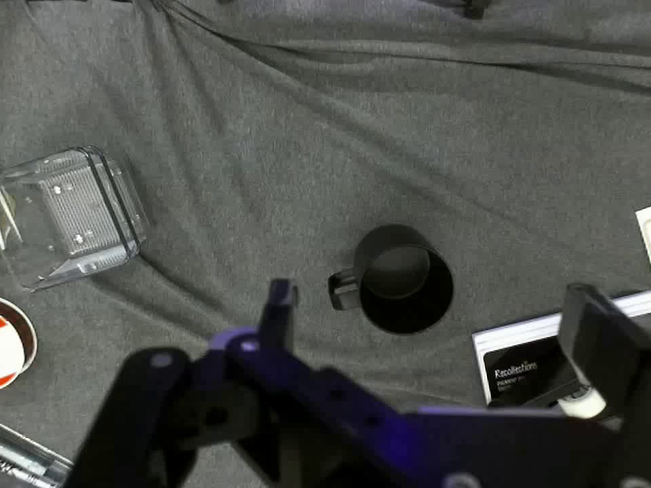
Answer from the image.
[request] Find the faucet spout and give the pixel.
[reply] No faucet spout in view, so I can't say.
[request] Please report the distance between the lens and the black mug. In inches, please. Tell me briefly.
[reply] Approximately 19.9 inches.
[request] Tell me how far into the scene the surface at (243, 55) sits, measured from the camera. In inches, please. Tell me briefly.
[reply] Depth: 18.6 inches.
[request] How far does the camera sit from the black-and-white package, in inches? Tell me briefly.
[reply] Approximately 21.3 inches.
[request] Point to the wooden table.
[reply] I can't find the wooden table in this picture.
